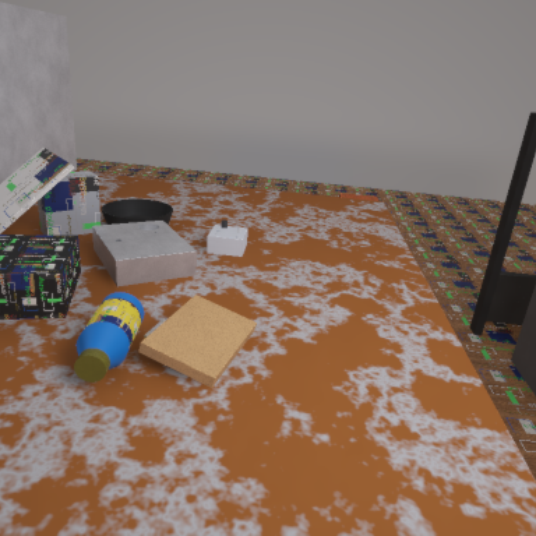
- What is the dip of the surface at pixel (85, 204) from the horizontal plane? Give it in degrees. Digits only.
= 90
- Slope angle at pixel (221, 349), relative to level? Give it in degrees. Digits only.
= 13
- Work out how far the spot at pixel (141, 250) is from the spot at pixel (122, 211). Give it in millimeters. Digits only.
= 290
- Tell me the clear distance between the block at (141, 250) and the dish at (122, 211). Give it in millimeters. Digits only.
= 34
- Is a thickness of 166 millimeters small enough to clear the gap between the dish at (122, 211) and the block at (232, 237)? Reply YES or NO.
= NO.
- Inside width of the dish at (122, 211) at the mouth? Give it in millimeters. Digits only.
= 129
